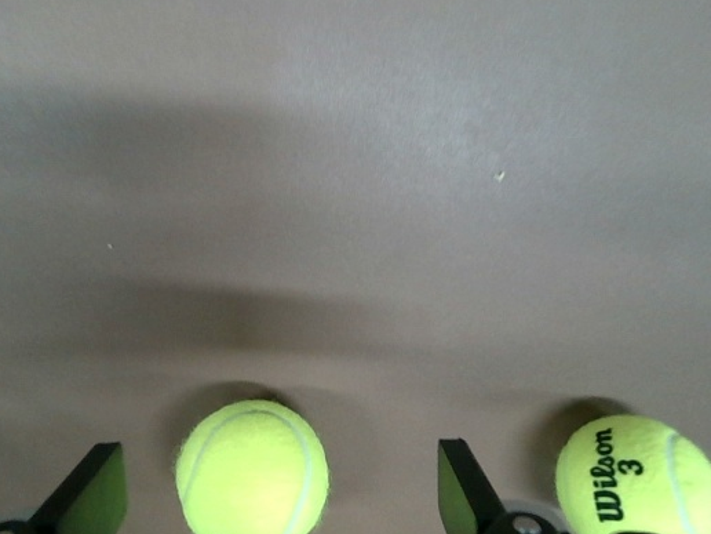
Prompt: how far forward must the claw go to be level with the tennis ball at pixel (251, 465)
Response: I'd say 2 inches.

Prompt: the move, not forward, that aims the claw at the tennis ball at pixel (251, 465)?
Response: The offset is 1 inch left and 1 inch down.

